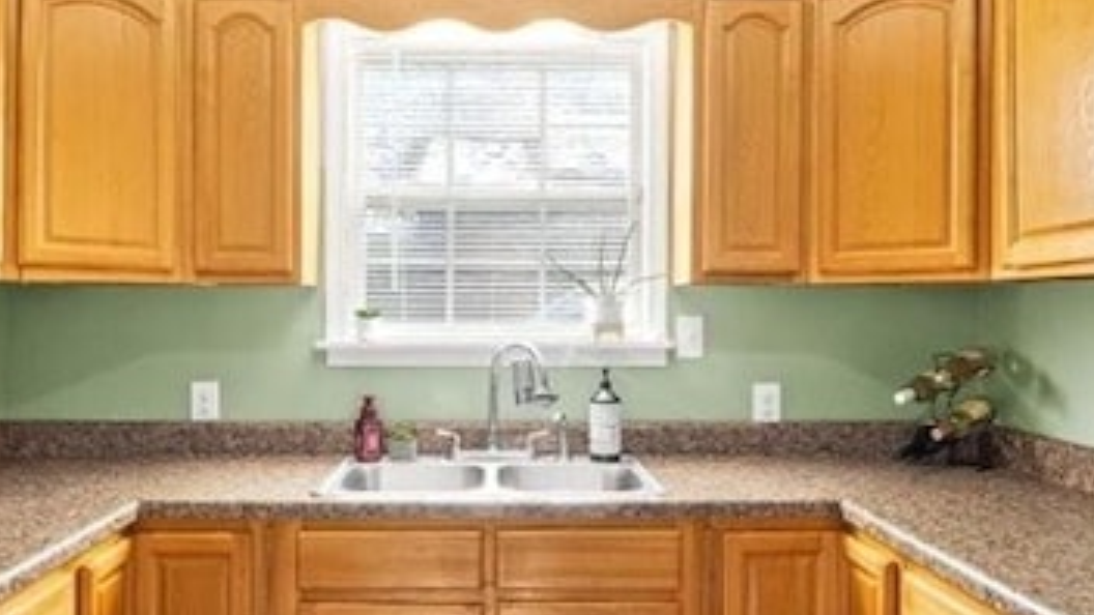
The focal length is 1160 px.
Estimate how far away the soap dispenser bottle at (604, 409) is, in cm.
310.2
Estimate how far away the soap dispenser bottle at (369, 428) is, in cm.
311.5
